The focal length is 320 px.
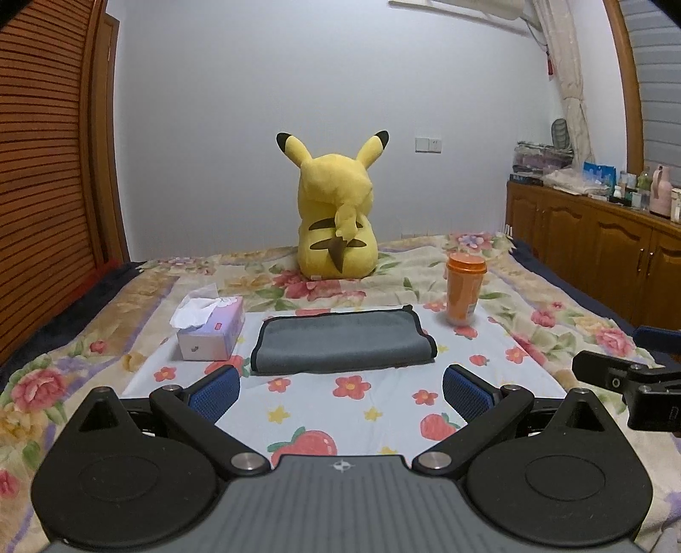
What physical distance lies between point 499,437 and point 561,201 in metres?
1.80

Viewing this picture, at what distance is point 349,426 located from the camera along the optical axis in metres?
0.38

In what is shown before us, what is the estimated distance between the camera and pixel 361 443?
353mm

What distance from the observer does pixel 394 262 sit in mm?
1026

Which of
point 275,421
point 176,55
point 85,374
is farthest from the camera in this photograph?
point 176,55

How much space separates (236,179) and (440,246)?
125.7cm

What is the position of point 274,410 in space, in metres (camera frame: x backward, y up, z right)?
(-0.407, -0.158, -0.096)

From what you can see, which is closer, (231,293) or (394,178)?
(231,293)

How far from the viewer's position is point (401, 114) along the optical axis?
166.3 cm

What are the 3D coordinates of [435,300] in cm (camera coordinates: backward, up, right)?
(-76.4, -1.4, 22.4)

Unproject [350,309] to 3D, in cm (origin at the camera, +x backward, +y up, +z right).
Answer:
(-70.1, -3.1, 1.3)

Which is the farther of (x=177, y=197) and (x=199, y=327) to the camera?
(x=177, y=197)

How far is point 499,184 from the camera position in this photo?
186.7cm

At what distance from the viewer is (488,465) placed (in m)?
0.06

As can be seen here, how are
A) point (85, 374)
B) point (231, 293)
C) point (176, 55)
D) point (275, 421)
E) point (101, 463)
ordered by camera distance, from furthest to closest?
point (176, 55)
point (231, 293)
point (85, 374)
point (275, 421)
point (101, 463)

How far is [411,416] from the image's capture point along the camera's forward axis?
0.39 metres

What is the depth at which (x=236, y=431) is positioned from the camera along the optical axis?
0.37 meters

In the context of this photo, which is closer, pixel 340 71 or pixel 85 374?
pixel 85 374

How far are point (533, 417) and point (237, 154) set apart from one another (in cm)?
192.4

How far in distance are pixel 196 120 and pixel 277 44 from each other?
666mm

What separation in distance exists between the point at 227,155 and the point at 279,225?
54.3 centimetres

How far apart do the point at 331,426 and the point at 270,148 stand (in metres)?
1.70

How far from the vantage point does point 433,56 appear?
1.51 meters
